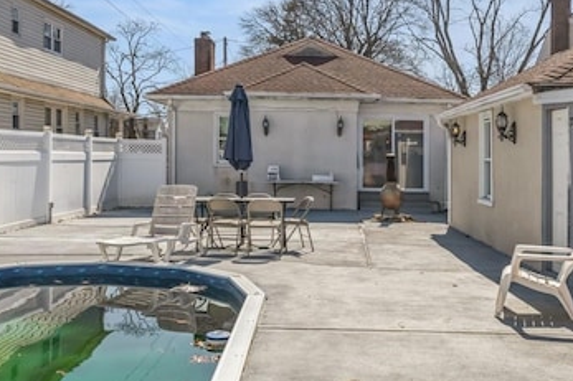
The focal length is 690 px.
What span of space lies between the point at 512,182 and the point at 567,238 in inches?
83.1

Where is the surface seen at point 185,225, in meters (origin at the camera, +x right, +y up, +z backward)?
(-1.49, -0.51, -10.33)

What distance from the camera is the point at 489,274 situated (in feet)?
28.9

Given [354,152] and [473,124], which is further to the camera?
[354,152]

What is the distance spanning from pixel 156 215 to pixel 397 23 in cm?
2469

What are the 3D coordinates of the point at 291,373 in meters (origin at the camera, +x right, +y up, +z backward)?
(0.04, -1.27, -4.82)

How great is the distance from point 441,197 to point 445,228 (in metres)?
3.88

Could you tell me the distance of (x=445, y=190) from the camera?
18524 mm

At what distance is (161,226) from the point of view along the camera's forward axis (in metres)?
10.6

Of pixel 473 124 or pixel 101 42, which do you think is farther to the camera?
pixel 101 42

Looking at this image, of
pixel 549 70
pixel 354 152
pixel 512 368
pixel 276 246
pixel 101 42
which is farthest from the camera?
pixel 101 42

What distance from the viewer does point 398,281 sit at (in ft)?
27.5

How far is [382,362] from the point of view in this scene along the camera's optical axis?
5.12 metres

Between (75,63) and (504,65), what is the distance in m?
19.1

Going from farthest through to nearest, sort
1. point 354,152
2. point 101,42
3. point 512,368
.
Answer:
point 101,42 → point 354,152 → point 512,368

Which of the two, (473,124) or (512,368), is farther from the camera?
(473,124)

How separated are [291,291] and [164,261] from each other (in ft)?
8.83

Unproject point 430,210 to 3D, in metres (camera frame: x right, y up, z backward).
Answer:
(3.87, -0.53, -18.30)

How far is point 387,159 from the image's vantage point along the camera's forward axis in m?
17.2

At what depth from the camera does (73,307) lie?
8.17 m

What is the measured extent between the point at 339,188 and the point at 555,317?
12223 millimetres

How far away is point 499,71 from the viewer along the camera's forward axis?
103 feet

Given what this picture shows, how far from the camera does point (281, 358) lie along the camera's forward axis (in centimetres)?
516
